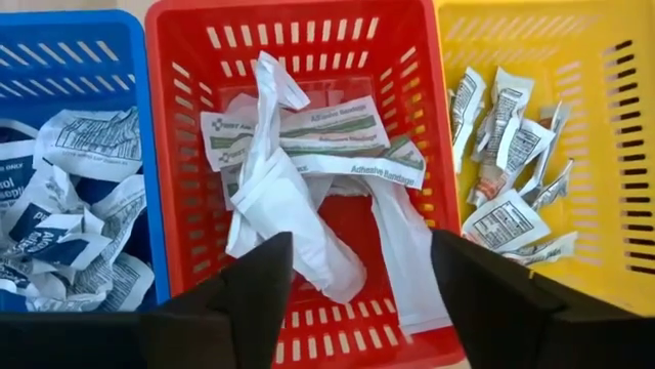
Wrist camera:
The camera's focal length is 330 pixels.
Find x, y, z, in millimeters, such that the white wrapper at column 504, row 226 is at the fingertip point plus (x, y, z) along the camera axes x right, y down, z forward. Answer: [86, 3, 73]
